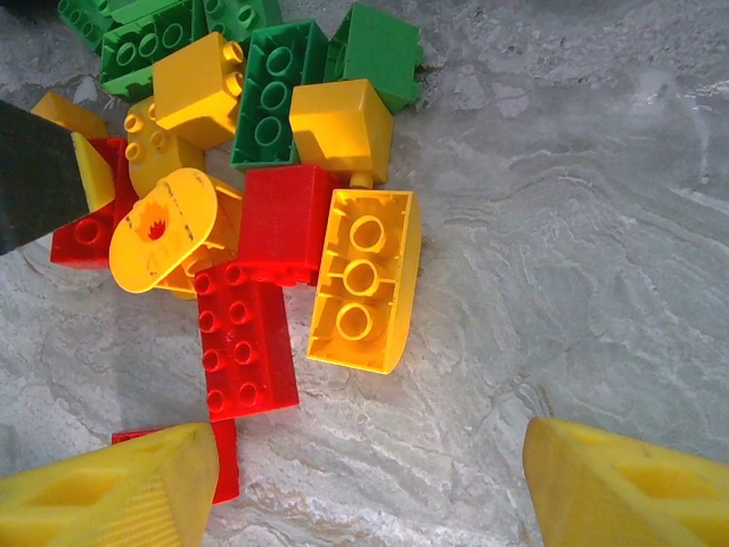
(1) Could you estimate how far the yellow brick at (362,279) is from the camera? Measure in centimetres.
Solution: ~16.4 centimetres
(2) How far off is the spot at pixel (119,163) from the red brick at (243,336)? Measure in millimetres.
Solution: ~117 millimetres
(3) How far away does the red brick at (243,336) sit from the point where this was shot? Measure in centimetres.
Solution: ~18.2 centimetres
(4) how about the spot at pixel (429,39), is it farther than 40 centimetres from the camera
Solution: No
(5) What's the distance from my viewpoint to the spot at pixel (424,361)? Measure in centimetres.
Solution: ~16.9 centimetres
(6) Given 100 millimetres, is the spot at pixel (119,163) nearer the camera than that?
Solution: No
